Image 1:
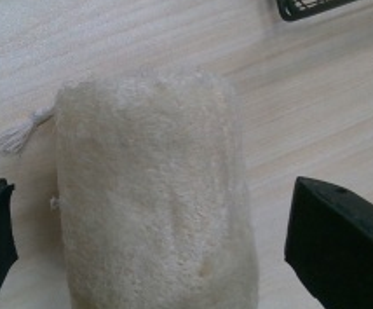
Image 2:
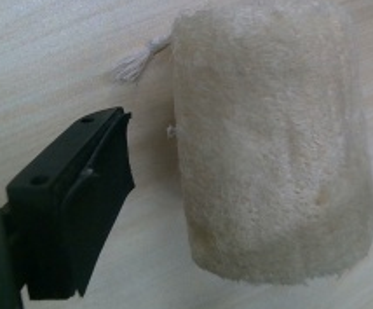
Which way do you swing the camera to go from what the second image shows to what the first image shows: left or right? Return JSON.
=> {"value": "right"}
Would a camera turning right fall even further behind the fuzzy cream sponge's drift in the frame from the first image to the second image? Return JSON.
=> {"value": "no"}
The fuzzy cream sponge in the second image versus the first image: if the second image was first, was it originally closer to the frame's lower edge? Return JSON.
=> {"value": "no"}
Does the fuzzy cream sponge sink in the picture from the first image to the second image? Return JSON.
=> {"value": "no"}
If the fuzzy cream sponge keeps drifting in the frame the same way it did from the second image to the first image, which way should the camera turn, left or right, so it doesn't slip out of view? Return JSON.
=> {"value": "left"}
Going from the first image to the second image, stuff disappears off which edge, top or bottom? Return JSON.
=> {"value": "top"}
